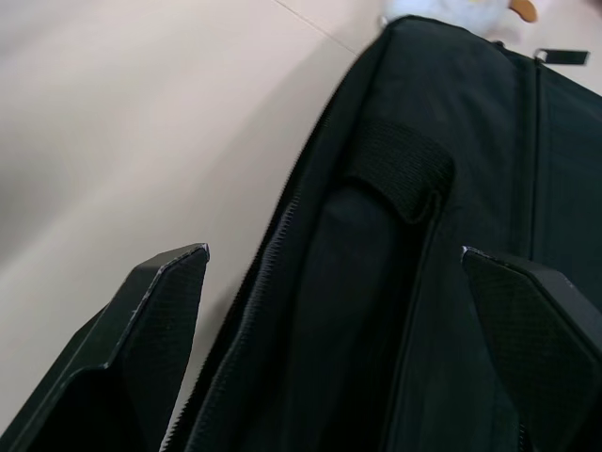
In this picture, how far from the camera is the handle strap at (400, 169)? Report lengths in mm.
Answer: It's 150 millimetres away.
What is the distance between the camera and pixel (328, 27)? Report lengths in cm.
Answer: Pixel (328, 27) sits about 22.8 centimetres away.
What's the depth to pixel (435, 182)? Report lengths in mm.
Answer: Estimated at 152 millimetres.
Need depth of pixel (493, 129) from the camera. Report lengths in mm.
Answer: 186 millimetres.
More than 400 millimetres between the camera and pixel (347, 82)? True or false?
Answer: False.
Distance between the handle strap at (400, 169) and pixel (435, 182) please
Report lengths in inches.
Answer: Roughly 0.6 inches in a straight line.
